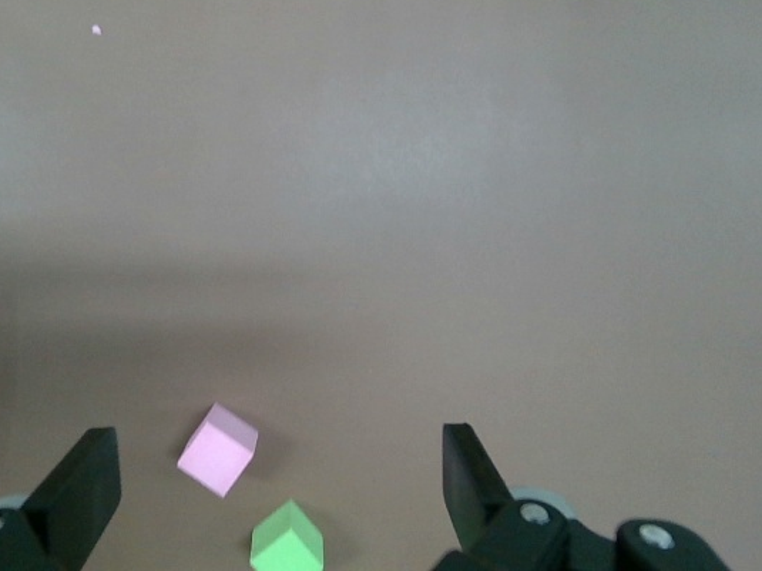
In a NumPy image array indexed as img[row, col] with row 0 at the top, is the row index of the green cube @ (288, 543) smaller than that of the pink cube @ (218, 453)?
no
Looking from the bottom of the picture upward, is the green cube @ (288, 543) seen later than the pink cube @ (218, 453)?
no
